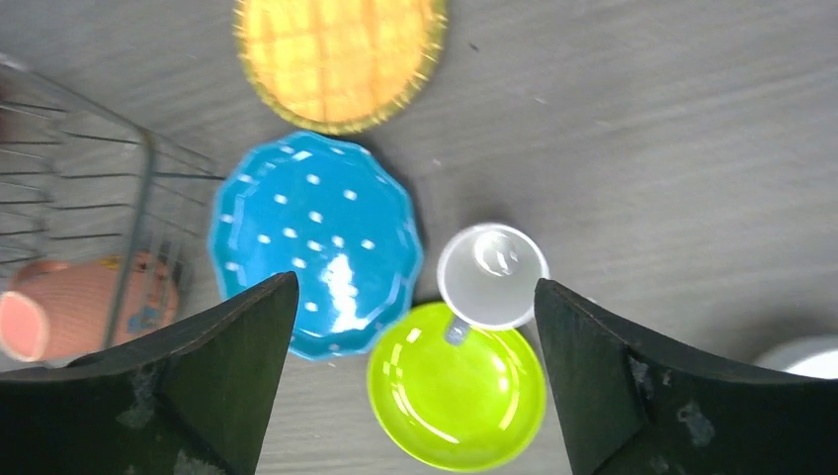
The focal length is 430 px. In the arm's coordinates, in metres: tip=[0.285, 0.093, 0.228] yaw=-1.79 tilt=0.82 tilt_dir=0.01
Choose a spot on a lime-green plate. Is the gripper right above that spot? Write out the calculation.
Lime-green plate: pixel (458, 396)
Going straight down, the gripper lands at: (465, 247)
Gap right in the picture ≈ -0.017 m
Gap up in the picture ≈ -0.140 m
Picture right, in the arm's axes = (cos(yaw), sin(yaw)) = (cos(-1.79), sin(-1.79)) = (-0.217, -0.976)
Picture up, in the arm's axes = (-sin(yaw), cos(yaw)) = (0.976, -0.217)
Move = gap right · picture right + gap up · picture up = -0.017 · (-0.217, -0.976) + (-0.140) · (0.976, -0.217) = (-0.133, 0.047) m
Goal = tip + move = (0.285, 0.093) + (-0.133, 0.047) = (0.152, 0.140) m
Distance to move = √((-0.133)² + 0.047²) = 0.141 m
Lined up (within 0.02 m)? 0.141 ≥ 0.02, so no
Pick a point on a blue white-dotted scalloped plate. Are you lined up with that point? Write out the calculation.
Blue white-dotted scalloped plate: pixel (312, 213)
Going straight down, the gripper lands at: (465, 247)
Gap right in the picture ≈ -0.147 m
Gap up in the picture ≈ 0.020 m
Picture right, in the arm's axes = (cos(yaw), sin(yaw)) = (cos(-1.79), sin(-1.79)) = (-0.217, -0.976)
Picture up, in the arm's axes = (-sin(yaw), cos(yaw)) = (0.976, -0.217)
Move = gap right · picture right + gap up · picture up = -0.147 · (-0.217, -0.976) + 0.020 · (0.976, -0.217) = (0.051, 0.139) m
Goal = tip + move = (0.285, 0.093) + (0.051, 0.139) = (0.336, 0.232) m
Distance to move = √(0.051² + 0.139²) = 0.148 m
Lined up (within 0.02 m)? 0.148 ≥ 0.02, so no
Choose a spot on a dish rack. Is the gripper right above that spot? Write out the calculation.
Dish rack: pixel (106, 188)
Going straight down, the gripper lands at: (465, 247)
Gap right in the picture ≈ -0.380 m
Gap up in the picture ≈ 0.041 m
Picture right, in the arm's axes = (cos(yaw), sin(yaw)) = (cos(-1.79), sin(-1.79)) = (-0.217, -0.976)
Picture up, in the arm's axes = (-sin(yaw), cos(yaw)) = (0.976, -0.217)
Move = gap right · picture right + gap up · picture up = -0.380 · (-0.217, -0.976) + 0.041 · (0.976, -0.217) = (0.122, 0.362) m
Goal = tip + move = (0.285, 0.093) + (0.122, 0.362) = (0.407, 0.455) m
Distance to move = √(0.122² + 0.362²) = 0.382 m
Lined up (within 0.02 m)? 0.382 ≥ 0.02, so no
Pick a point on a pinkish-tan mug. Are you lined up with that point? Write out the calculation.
Pinkish-tan mug: pixel (56, 297)
Going straight down, the gripper lands at: (465, 247)
Gap right in the picture ≈ -0.297 m
Gap up in the picture ≈ -0.042 m
Picture right, in the arm's axes = (cos(yaw), sin(yaw)) = (cos(-1.79), sin(-1.79)) = (-0.217, -0.976)
Picture up, in the arm's axes = (-sin(yaw), cos(yaw)) = (0.976, -0.217)
Move = gap right · picture right + gap up · picture up = -0.297 · (-0.217, -0.976) + (-0.042) · (0.976, -0.217) = (0.023, 0.299) m
Goal = tip + move = (0.285, 0.093) + (0.023, 0.299) = (0.308, 0.392) m
Distance to move = √(0.023² + 0.299²) = 0.300 m
Lined up (within 0.02 m)? 0.300 ≥ 0.02, so no
